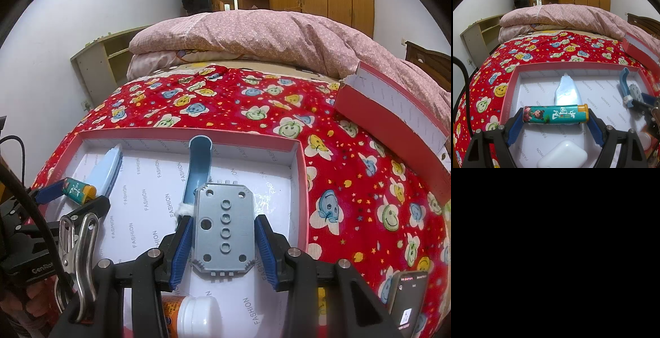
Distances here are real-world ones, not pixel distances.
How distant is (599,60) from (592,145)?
0.205 metres

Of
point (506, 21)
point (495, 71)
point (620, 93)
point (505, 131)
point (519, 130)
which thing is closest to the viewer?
point (505, 131)

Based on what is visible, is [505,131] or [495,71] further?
[495,71]

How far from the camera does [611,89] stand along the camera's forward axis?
144 millimetres

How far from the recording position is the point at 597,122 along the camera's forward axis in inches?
3.10

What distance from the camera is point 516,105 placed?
0.415ft

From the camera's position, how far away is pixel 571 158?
6.9cm

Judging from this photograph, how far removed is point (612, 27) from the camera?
427mm

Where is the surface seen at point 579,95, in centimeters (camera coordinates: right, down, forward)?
(3.4, 1.7, 12.7)

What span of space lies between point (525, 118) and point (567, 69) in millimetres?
100

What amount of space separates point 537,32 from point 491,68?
39.2cm

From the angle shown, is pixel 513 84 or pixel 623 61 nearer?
pixel 513 84

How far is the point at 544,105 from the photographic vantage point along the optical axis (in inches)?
5.02

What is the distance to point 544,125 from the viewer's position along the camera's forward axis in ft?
0.362

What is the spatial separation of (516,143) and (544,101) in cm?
7.7

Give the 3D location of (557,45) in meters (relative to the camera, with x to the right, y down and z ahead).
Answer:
(0.003, -0.128, 0.270)

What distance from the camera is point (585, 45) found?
29.0cm

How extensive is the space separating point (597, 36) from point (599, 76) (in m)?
0.458

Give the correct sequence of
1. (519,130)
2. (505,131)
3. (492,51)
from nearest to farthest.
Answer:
(505,131)
(519,130)
(492,51)

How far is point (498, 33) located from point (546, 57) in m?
1.775

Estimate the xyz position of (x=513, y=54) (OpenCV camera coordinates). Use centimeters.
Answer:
(-13.8, -9.7, 25.2)

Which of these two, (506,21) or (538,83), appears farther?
(506,21)

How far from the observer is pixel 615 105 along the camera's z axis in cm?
12.5
